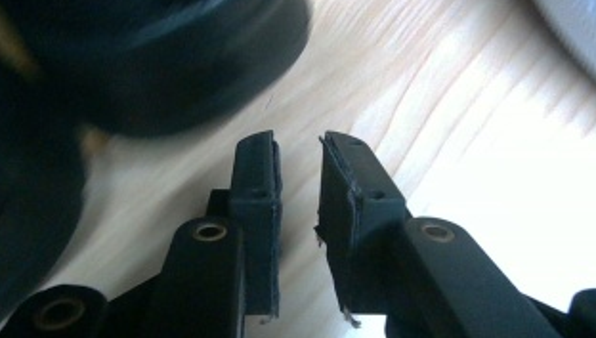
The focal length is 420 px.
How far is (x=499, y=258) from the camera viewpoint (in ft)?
0.422

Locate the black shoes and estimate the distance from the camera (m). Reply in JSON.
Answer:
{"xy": [142, 31], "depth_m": 0.083}

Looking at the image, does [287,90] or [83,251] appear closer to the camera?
[83,251]

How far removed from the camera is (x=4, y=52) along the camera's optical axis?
0.447 ft

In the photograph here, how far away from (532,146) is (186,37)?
115mm

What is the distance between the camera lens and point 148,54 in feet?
0.284

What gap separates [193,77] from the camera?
0.311 ft

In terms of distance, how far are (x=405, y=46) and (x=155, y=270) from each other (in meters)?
0.112

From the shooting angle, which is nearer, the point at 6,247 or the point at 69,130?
the point at 6,247

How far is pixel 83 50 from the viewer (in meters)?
0.085

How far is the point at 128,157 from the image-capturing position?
0.428ft

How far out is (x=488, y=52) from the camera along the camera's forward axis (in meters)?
0.150

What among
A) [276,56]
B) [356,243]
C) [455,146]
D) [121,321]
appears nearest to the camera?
[121,321]

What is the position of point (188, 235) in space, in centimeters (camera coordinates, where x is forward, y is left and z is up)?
(7.0, 1.9, -1.1)

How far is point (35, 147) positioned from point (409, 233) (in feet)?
0.277

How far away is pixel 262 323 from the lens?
119 millimetres

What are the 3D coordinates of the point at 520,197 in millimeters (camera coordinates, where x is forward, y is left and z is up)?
(135, -68, -9)

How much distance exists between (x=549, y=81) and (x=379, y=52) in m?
0.058
